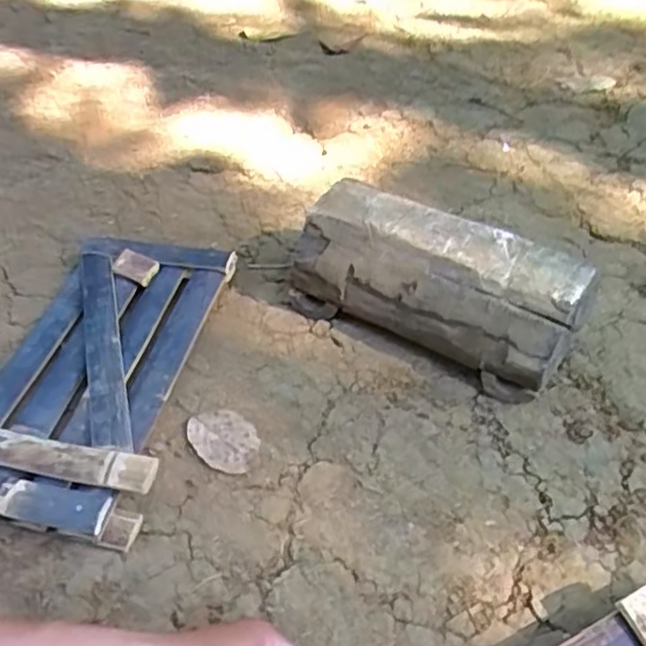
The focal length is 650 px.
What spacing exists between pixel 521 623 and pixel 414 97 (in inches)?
32.60

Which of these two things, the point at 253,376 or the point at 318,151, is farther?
the point at 318,151

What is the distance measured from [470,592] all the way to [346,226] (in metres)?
0.356

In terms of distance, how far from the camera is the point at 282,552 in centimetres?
54.6

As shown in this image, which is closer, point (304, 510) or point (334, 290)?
point (304, 510)

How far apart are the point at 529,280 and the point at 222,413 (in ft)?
1.054

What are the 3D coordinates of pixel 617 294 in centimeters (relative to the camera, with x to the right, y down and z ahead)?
(34.8, -3.4, 76.5)

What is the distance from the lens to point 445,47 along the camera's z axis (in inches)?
46.59

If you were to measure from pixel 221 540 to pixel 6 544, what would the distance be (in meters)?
0.185

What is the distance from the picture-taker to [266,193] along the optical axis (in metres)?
0.904

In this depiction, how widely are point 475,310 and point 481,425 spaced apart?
113mm

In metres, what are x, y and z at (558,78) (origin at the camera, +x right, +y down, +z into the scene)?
(0.407, -0.423, 1.121)

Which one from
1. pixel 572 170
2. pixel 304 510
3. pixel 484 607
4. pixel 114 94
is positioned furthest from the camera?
pixel 114 94

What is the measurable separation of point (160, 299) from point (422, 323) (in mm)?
291

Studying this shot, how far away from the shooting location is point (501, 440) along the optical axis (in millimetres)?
615

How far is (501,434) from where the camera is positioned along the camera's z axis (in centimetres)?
62.1

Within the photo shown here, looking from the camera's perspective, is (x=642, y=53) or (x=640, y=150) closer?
(x=640, y=150)

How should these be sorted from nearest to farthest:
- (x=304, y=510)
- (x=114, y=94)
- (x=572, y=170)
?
(x=304, y=510)
(x=572, y=170)
(x=114, y=94)

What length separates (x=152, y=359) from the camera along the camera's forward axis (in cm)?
65.7

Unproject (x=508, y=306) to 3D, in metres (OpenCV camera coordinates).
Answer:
(0.172, -0.015, 0.600)

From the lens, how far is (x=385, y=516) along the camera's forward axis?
0.564m

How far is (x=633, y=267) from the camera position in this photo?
793mm

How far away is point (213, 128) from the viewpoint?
39.97 inches
